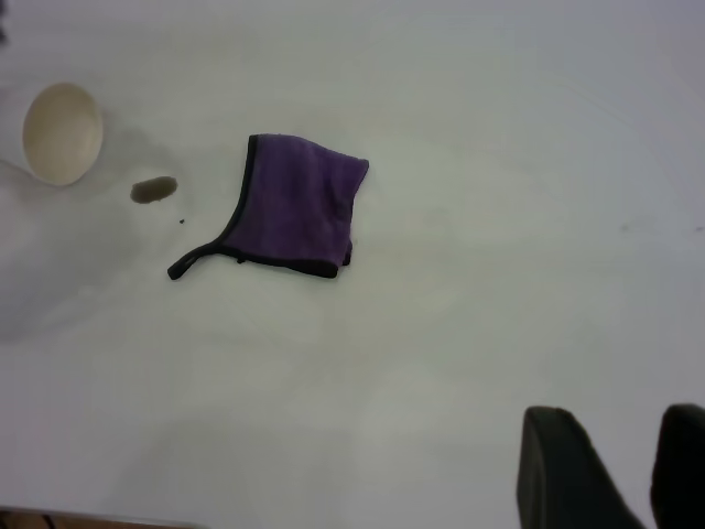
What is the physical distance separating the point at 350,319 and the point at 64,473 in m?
0.230

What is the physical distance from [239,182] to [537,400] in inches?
12.17

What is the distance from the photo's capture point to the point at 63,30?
706mm

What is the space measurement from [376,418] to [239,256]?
0.175 meters

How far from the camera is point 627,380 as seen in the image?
486 mm

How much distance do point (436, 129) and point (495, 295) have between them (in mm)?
177

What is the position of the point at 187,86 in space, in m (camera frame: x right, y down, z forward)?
(-0.155, -0.179, 0.657)

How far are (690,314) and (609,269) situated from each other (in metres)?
0.066

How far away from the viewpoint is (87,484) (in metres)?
0.466

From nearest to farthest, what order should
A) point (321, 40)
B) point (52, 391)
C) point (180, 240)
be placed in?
point (52, 391) → point (180, 240) → point (321, 40)

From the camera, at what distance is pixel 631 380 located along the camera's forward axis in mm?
486

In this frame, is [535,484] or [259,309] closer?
[535,484]

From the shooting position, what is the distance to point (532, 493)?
0.111m

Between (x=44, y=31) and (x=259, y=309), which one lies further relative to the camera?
(x=44, y=31)

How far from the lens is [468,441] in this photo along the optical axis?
0.469 meters

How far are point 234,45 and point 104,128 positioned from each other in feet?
0.511

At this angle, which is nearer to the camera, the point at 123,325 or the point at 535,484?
the point at 535,484

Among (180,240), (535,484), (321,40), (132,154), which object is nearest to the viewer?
(535,484)

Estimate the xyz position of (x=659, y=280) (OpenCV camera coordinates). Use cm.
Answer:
(24.3, 0.8, 52.5)

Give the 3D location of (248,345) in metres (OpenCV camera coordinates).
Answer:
(-0.075, 0.058, 0.514)

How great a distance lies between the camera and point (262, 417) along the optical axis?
484mm

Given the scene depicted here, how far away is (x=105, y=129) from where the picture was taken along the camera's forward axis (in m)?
0.634

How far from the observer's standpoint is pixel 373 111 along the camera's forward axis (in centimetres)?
63.0
